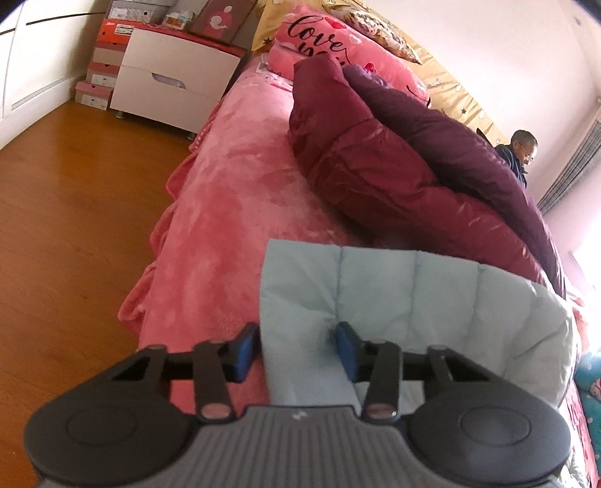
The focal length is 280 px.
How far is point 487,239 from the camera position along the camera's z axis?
0.573 ft

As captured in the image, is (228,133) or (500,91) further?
(500,91)

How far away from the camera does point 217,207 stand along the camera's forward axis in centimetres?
23.6

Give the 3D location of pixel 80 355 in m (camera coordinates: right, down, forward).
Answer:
(-0.490, 0.199, 0.456)

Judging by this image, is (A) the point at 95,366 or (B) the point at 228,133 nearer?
(B) the point at 228,133

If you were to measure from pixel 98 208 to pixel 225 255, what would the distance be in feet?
2.555

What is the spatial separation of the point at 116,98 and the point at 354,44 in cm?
101.3

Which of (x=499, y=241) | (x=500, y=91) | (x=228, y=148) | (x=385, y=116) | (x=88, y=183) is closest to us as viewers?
(x=499, y=241)

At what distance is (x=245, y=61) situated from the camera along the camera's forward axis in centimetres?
98.9

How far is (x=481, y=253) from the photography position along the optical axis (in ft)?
0.577

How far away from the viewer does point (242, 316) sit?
0.165m

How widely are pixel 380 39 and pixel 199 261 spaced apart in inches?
43.07

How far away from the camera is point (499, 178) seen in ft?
0.623

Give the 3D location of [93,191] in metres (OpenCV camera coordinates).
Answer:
(-0.685, -0.248, 0.714)

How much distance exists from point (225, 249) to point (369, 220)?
0.112 meters

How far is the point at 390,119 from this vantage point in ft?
0.702

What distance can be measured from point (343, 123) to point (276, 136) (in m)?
0.208

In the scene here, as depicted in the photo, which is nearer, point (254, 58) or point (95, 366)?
point (95, 366)

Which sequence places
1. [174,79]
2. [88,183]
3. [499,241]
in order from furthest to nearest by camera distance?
[174,79]
[88,183]
[499,241]

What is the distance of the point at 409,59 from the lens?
0.854 metres

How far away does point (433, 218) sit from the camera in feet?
0.598

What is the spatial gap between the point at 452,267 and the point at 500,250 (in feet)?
0.202

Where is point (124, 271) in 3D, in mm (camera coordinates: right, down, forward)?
(-470, 14, 640)
